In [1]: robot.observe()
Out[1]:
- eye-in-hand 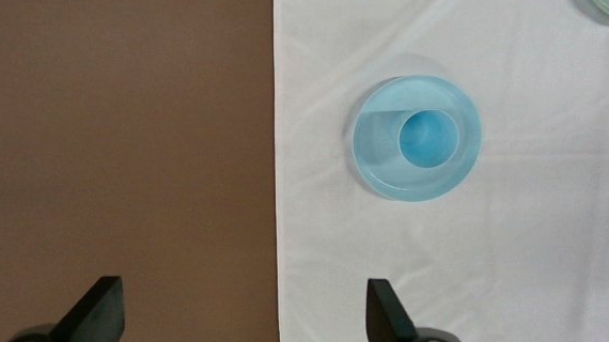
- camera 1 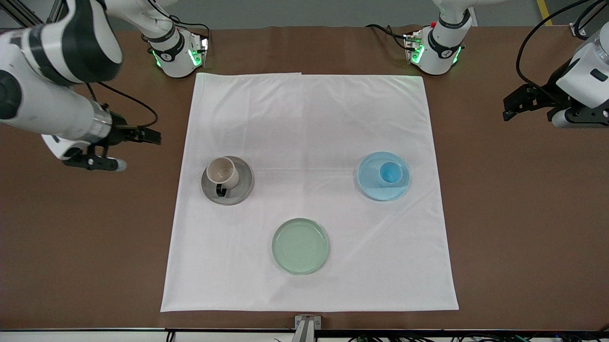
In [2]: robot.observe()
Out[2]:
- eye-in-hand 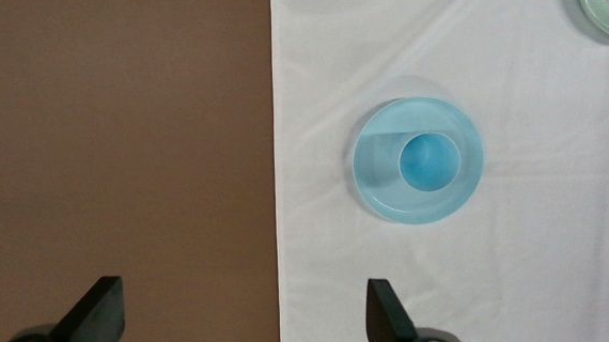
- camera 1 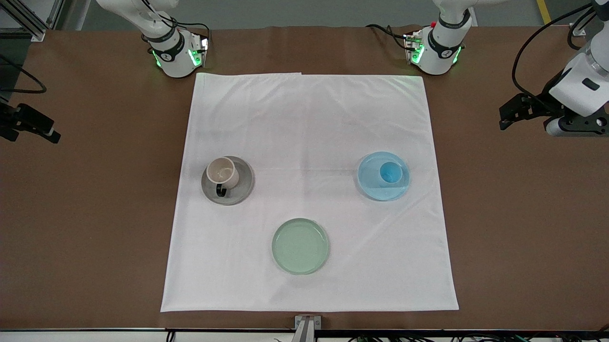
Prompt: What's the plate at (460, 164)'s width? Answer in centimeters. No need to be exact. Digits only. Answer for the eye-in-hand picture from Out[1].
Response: 19

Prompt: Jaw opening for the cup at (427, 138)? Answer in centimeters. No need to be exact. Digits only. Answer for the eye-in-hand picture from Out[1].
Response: 8

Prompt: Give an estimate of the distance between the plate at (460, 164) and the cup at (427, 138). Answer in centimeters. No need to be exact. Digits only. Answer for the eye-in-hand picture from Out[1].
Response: 7

